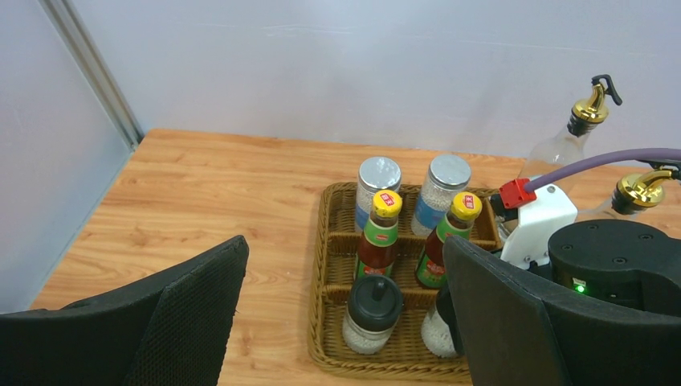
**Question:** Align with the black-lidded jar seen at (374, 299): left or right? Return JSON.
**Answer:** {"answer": "right"}

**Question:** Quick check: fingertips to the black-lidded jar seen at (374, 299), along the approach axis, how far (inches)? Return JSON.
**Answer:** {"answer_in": 3.2}

